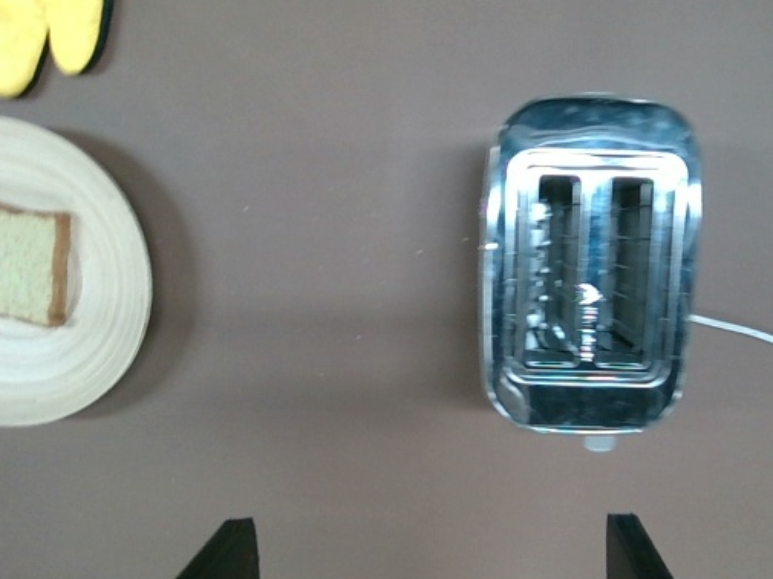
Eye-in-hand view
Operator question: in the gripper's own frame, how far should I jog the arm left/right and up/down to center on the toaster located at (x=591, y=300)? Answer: Shift 10.1 centimetres to the right and 3.5 centimetres up.
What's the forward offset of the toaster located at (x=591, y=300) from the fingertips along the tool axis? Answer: 27.7 centimetres forward.
